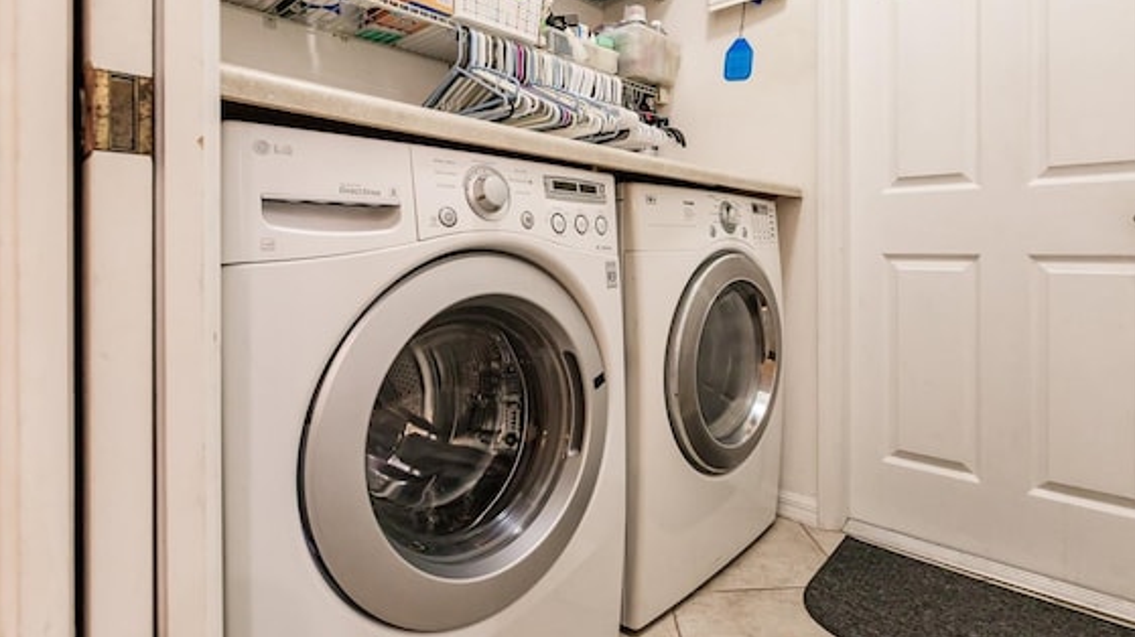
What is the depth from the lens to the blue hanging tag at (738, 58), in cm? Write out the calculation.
Opposite edges: (740, 35), (736, 82)
Physical size across the view ~ 14.2 cm
Apparent size = sqrt((740 - 736)**2 + (82 - 35)**2) = 47 px
Focal length ~ 590 px
Depth = focal length * physical size / apparent size = 590 * 14.2 / 47 = 178.3 cm
